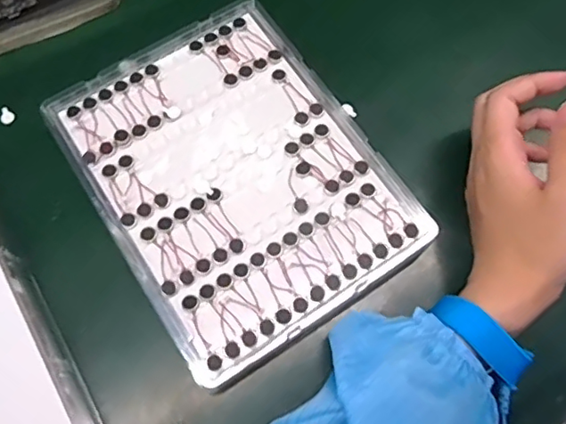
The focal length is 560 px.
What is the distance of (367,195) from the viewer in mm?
357

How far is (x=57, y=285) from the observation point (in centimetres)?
35.2

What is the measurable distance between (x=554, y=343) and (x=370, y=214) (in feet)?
0.46

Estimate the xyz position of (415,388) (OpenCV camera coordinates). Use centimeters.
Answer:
(6.5, 8.6, 27.7)

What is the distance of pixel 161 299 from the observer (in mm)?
329

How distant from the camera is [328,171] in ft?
1.19

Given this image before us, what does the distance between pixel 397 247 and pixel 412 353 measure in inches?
2.91

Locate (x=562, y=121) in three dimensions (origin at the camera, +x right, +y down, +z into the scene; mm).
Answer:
(156, -51, 318)

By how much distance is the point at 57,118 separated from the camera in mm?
365

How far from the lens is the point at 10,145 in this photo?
1.238 ft

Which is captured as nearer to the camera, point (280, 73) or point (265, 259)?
point (265, 259)

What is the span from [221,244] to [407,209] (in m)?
0.12

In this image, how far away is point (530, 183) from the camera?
0.32m

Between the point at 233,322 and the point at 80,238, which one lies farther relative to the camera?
the point at 80,238

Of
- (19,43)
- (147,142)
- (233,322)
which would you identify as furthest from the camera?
(19,43)

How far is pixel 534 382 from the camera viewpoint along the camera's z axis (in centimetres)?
35.0

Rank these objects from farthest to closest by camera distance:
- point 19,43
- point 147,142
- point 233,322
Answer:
point 19,43
point 147,142
point 233,322

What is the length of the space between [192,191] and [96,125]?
81mm

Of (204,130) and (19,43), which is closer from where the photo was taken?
(204,130)

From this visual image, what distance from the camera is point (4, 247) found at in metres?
0.34

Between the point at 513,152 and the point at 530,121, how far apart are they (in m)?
0.06

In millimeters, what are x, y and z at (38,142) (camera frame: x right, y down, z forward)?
(-173, -49, 386)

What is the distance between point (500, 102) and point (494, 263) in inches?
3.80
